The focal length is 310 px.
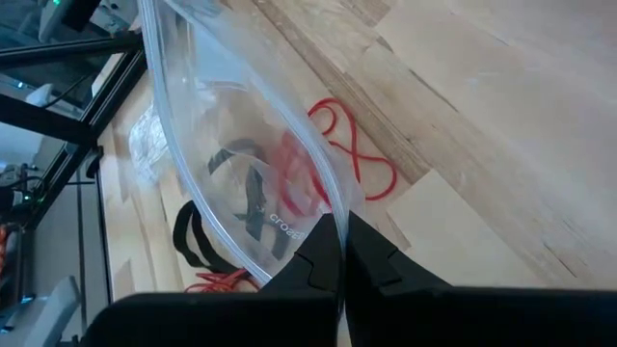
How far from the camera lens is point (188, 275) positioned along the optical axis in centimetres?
33.3

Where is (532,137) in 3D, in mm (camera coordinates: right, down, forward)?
(133, -21, 181)

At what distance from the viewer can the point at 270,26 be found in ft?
1.190

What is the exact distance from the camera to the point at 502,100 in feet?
0.643

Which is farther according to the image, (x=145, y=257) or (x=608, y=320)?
(x=145, y=257)

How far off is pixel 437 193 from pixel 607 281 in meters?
0.090

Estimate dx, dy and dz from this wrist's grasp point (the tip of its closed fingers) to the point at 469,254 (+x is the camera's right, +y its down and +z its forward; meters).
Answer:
(0.087, 0.030, 0.076)

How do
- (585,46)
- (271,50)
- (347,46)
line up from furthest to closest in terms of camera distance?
(271,50) > (347,46) > (585,46)

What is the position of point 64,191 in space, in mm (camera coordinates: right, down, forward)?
(-492, 37, 631)

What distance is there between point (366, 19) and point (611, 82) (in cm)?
18.1

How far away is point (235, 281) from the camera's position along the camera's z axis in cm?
28.5

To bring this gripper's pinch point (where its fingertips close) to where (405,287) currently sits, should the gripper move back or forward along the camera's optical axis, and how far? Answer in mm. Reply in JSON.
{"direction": "back", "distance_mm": 52}

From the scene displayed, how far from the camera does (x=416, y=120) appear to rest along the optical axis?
0.744ft

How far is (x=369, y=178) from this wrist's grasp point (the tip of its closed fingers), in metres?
0.135

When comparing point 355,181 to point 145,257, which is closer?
point 355,181

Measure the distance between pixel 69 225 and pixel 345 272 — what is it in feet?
2.161

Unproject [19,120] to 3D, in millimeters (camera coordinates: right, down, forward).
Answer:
(-464, -85, 503)

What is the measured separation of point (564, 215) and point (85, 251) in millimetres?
603

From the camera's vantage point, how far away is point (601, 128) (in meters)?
0.164

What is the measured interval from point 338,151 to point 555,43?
15.6 centimetres

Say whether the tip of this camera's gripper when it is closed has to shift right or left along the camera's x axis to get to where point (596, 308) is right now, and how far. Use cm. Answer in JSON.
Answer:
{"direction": "right", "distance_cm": 2.1}

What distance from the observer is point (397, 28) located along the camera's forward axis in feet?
0.844

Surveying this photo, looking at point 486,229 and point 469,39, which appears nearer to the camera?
point 486,229

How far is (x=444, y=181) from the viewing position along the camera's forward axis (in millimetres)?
205

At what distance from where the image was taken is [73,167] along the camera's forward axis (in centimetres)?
61.4

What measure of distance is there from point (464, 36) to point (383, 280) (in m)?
0.222

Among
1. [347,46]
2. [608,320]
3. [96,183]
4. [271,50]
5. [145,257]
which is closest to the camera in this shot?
[608,320]
